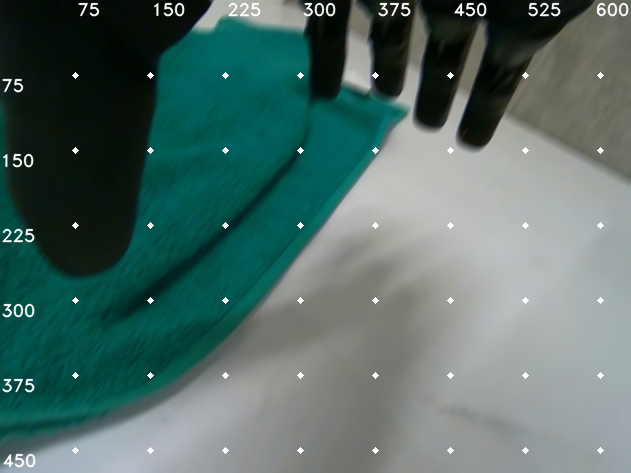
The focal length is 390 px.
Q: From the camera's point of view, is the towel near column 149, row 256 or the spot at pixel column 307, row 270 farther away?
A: The spot at pixel column 307, row 270
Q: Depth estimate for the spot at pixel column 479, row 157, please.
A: About 428 millimetres
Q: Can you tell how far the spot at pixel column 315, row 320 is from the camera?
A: About 198 millimetres
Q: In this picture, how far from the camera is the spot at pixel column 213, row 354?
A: About 170 millimetres
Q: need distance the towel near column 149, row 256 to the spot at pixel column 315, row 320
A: About 87 millimetres
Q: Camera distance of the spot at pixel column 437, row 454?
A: About 163 millimetres
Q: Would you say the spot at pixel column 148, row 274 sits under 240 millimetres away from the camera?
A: Yes
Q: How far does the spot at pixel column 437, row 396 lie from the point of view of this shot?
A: About 184 millimetres
